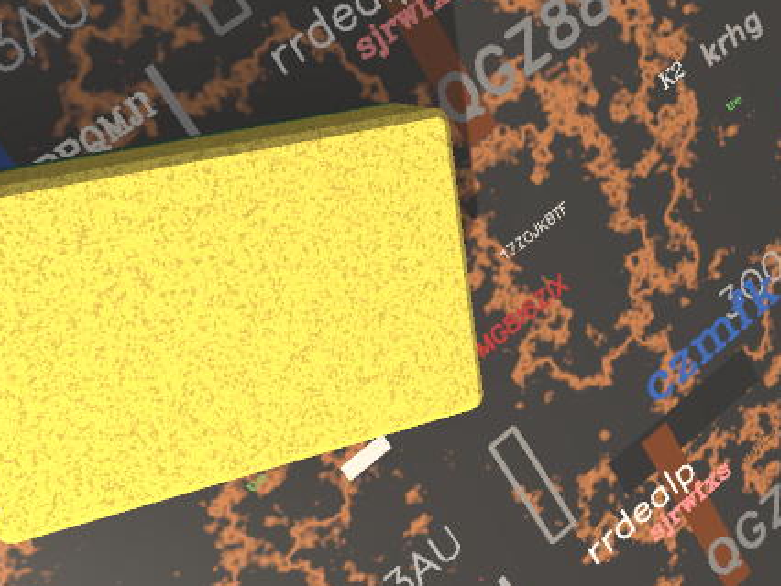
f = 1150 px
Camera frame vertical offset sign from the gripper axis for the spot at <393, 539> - Down.
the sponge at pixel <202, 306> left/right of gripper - Left.
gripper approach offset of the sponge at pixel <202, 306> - 11.3 centimeters.
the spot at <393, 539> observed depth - 31.6 centimeters.
